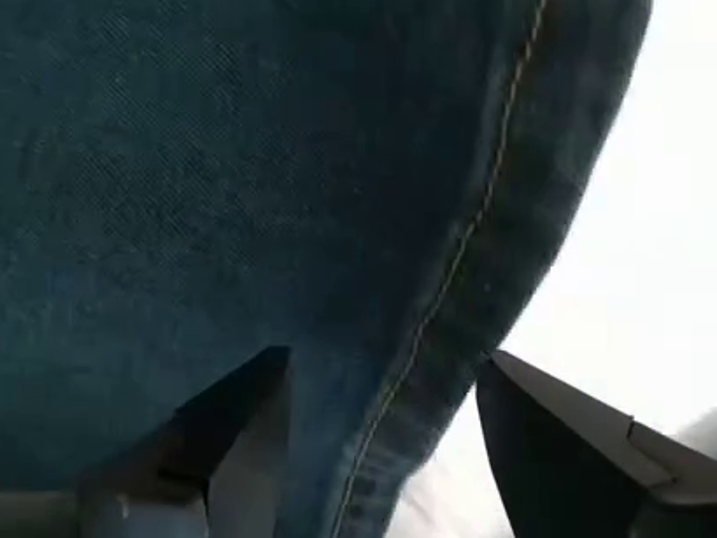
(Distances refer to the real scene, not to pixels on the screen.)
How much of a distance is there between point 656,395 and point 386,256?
9.1cm

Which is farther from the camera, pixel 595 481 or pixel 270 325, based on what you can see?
pixel 270 325

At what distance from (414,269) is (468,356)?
28mm

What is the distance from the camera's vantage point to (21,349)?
0.410ft

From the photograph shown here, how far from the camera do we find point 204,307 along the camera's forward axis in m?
0.13

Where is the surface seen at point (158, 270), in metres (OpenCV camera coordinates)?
(-0.045, 0.000, 0.124)

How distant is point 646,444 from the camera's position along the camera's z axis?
0.07m

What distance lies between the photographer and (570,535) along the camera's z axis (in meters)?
0.07

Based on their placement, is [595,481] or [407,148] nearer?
[595,481]

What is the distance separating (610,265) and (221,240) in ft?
0.32

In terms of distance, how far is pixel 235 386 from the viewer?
0.08 m

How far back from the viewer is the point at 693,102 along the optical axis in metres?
0.14

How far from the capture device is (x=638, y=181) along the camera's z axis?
14.2 centimetres

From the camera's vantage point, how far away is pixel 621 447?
0.07 m

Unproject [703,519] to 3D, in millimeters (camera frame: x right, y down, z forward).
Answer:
(31, 22, 51)

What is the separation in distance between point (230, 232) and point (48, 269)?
0.04 metres

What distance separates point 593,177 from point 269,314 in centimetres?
8.5

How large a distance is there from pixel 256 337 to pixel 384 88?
0.206ft

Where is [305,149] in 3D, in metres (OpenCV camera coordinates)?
(-0.011, -0.025, 0.121)

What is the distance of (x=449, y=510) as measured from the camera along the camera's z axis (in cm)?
16.8
